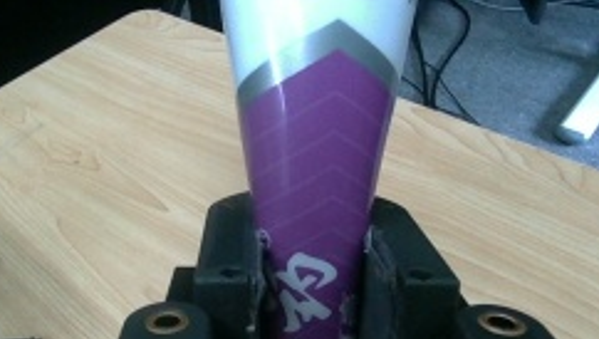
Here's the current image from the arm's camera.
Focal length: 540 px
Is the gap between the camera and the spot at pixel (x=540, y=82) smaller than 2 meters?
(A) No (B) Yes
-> B
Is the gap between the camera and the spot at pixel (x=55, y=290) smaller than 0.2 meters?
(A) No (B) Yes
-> A
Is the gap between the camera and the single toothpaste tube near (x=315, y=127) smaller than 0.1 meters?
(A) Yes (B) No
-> A
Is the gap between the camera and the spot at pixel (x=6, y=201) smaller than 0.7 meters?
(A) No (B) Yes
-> B
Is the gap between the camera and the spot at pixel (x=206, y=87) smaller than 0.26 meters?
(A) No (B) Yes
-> A
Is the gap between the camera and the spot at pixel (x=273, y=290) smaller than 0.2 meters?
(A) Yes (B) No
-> A
